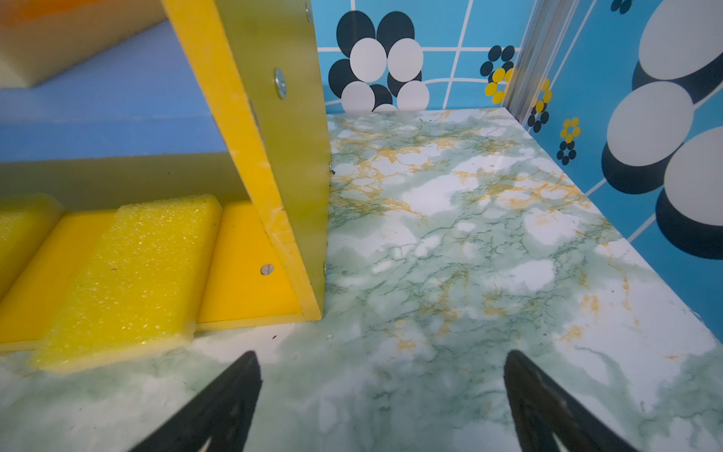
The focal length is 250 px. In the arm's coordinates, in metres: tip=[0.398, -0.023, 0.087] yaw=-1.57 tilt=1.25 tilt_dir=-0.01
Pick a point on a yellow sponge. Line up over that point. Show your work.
Yellow sponge: at (129, 311)
Where the gripper would land: (370, 412)
Error right in the picture ≈ -0.147 m
Error up in the picture ≈ 0.038 m
Picture right, in the arm's axes = (cos(yaw), sin(yaw)) = (cos(-1.57), sin(-1.57)) = (0.001, -1.000)
Picture up, in the arm's axes = (-sin(yaw), cos(yaw)) = (1.000, 0.001)
Move = error right * picture right + error up * picture up = -0.147 * (0.001, -1.000) + 0.038 * (1.000, 0.001) = (0.038, 0.147) m
New position = tip + move = (0.398, -0.023) + (0.038, 0.147) = (0.436, 0.124) m
Distance to move = sqrt(0.038^2 + 0.147^2) = 0.152 m
Lined up already (within 0.02 m)? 0.152 >= 0.02, so no
